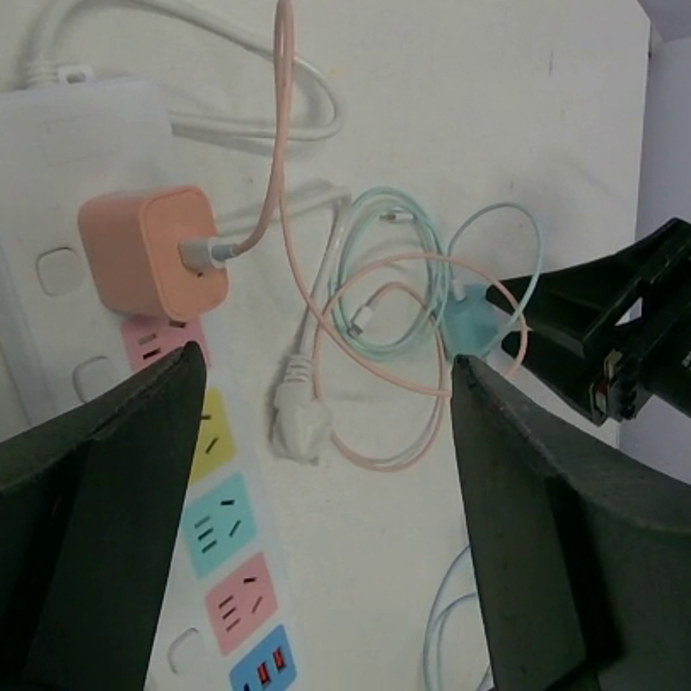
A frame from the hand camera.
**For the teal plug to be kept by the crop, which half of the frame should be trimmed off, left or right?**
left

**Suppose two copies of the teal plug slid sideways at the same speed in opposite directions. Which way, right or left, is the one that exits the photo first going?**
right

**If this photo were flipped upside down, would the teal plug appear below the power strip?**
no

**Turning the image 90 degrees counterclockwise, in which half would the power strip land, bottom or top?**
bottom

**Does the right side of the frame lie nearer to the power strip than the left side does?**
no

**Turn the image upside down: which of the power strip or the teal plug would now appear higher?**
the teal plug

